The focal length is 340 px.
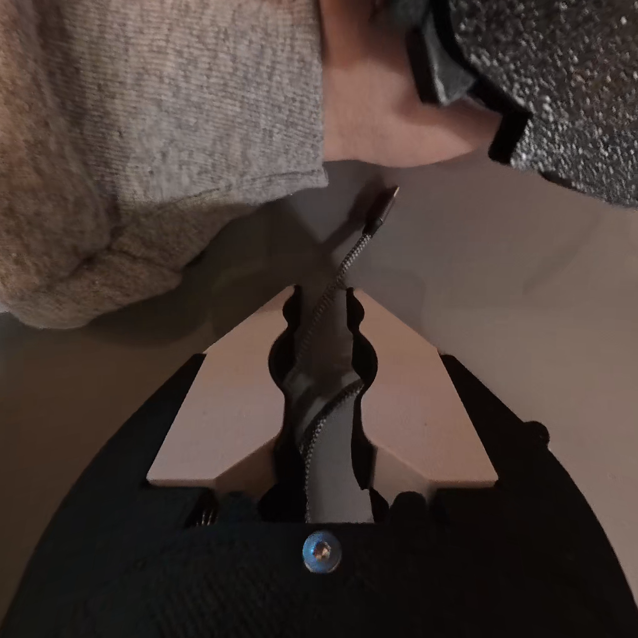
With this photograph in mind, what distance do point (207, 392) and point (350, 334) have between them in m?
0.084

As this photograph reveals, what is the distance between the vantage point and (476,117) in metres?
0.089

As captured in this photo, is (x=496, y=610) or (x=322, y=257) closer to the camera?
(x=496, y=610)

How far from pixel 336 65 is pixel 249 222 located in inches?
3.19

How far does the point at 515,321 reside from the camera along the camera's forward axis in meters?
0.164

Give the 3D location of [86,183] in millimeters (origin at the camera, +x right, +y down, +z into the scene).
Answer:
(-64, -37, 94)

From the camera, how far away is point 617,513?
15.2cm

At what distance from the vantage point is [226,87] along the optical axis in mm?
92

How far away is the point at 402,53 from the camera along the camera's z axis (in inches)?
3.24

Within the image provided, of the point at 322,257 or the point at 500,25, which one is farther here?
the point at 322,257

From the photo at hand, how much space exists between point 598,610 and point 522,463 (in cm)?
2.3

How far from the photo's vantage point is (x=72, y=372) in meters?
0.140

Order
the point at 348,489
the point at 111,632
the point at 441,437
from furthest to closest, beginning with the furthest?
the point at 348,489
the point at 441,437
the point at 111,632

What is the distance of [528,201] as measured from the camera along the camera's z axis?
6.97 inches

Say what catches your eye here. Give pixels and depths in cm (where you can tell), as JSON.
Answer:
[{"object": "braided cable", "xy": [324, 304]}, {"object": "bench", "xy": [574, 309], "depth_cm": 16.9}]

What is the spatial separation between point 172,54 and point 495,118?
86mm

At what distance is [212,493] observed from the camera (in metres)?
0.063

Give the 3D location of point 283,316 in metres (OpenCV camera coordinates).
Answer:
(-0.012, -0.001, 0.114)
